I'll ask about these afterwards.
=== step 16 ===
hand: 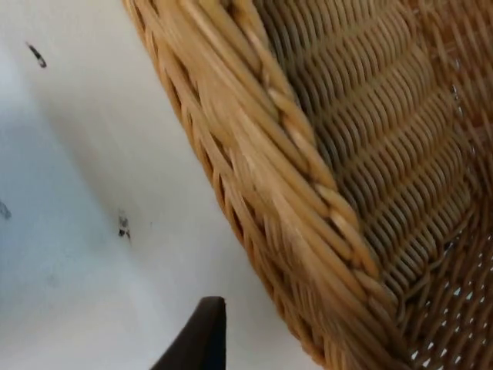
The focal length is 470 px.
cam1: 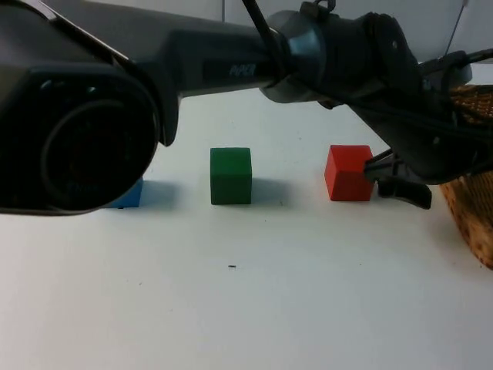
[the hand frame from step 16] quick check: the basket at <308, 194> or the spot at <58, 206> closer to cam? basket at <308, 194>
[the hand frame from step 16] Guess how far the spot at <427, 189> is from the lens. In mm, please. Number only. 236
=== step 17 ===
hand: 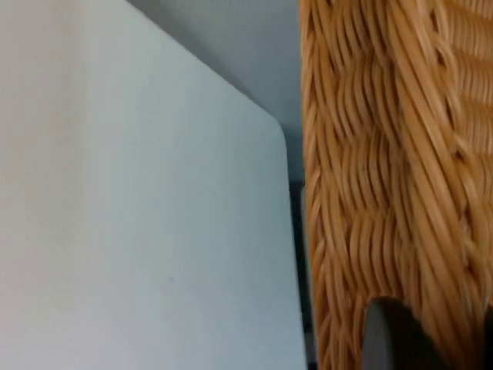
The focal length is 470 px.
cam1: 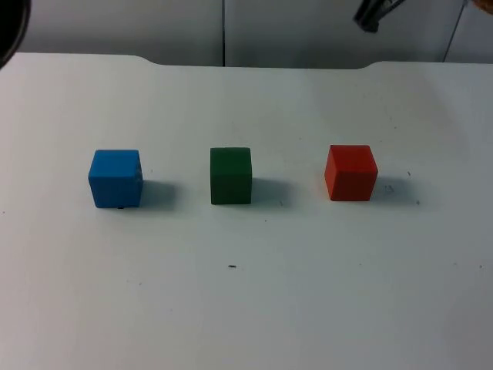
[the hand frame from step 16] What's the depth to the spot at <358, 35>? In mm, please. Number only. 219
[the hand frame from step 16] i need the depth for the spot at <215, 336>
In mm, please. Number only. 91
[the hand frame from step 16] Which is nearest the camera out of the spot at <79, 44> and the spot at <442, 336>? spot at <79, 44>
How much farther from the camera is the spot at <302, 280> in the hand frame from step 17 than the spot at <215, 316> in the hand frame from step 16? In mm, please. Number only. 625
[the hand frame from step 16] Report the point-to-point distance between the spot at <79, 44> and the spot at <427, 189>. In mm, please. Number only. 173
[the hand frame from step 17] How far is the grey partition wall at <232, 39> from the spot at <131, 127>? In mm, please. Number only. 215
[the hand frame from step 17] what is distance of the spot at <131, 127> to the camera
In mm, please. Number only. 435
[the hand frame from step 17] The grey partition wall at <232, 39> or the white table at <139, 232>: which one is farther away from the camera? grey partition wall
